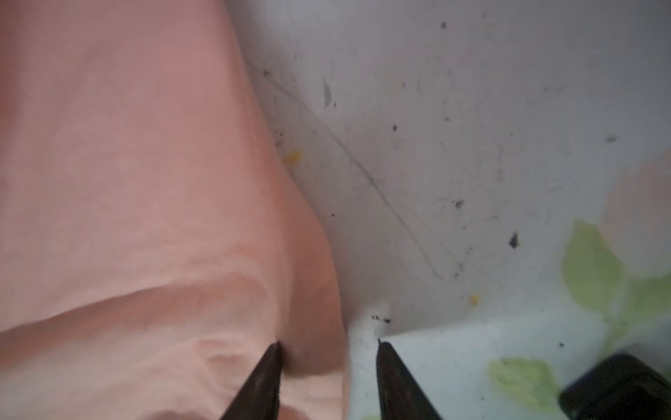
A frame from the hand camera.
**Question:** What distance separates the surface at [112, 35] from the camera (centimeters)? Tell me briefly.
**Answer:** In this image, the depth of the surface at [112, 35] is roughly 7.6cm.

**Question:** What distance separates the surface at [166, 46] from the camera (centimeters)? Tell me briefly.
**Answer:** In this image, the depth of the surface at [166, 46] is roughly 7.5cm.

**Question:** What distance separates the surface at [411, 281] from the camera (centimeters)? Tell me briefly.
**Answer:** In this image, the depth of the surface at [411, 281] is roughly 9.7cm.

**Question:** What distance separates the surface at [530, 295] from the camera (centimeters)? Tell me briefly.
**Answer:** In this image, the depth of the surface at [530, 295] is roughly 9.5cm.

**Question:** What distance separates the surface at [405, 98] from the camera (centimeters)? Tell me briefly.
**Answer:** In this image, the depth of the surface at [405, 98] is roughly 7.8cm.

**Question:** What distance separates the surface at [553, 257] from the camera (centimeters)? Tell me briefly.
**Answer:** In this image, the depth of the surface at [553, 257] is roughly 9.0cm.

